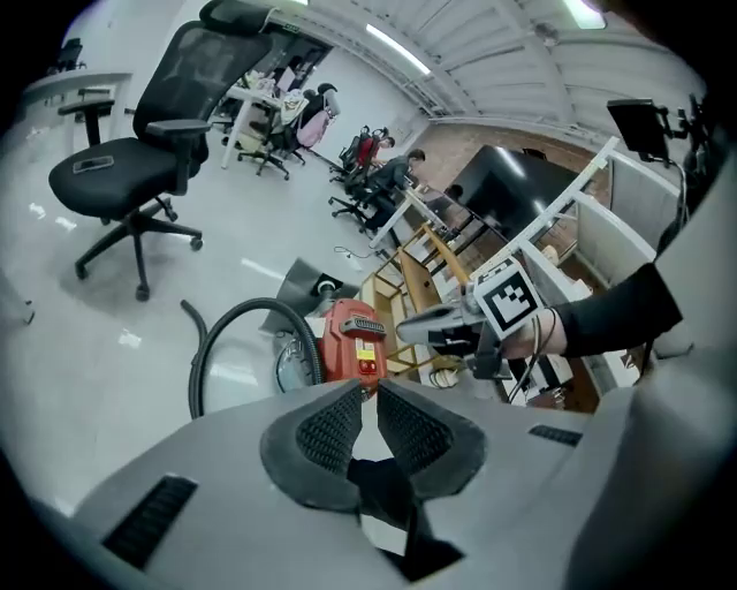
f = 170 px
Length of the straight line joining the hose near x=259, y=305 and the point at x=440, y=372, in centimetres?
approx. 98.1 centimetres
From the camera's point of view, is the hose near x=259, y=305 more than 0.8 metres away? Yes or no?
no
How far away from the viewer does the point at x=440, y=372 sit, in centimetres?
approx. 94.4 centimetres
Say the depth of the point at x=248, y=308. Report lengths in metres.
approx. 0.517 metres
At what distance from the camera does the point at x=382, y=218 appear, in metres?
approx. 2.215 metres
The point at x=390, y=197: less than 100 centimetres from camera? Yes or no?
no
